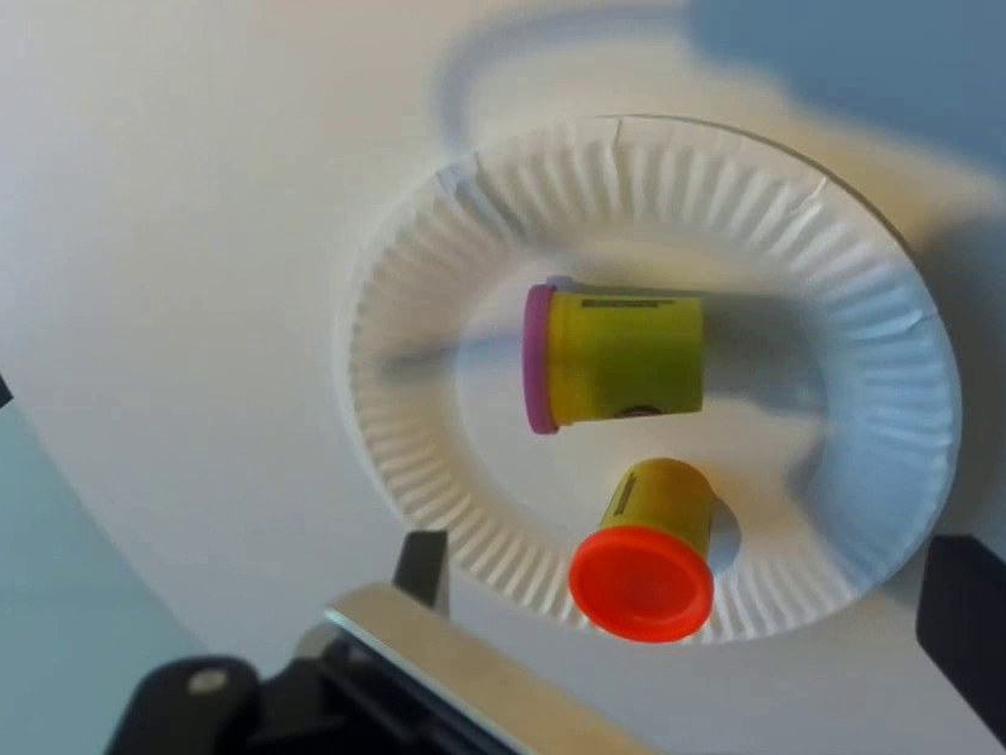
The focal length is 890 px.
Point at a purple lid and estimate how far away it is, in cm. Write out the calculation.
Pixel: (536, 310)
Endpoints: (538, 286), (539, 433)
Span in the image = √((539 − 538)² + (433 − 286)²) = 147 px
True span ≈ 4.7 cm
Distance from the camera = focal length × true span ÷ span in the image = 890 × 4.7 ÷ 147 = 28.5 cm
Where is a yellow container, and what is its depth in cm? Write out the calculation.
Pixel: (643, 588)
Endpoints: (640, 462), (640, 641)
Span in the image = 641 − 462 = 179 px
True span ≈ 6.6 cm
Distance from the camera = focal length × true span ÷ span in the image = 890 × 6.6 ÷ 179 = 32.8 cm
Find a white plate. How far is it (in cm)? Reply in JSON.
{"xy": [665, 203], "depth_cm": 27.0}
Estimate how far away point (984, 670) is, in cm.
12.9
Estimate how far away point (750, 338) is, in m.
0.299
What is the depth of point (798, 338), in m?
0.292
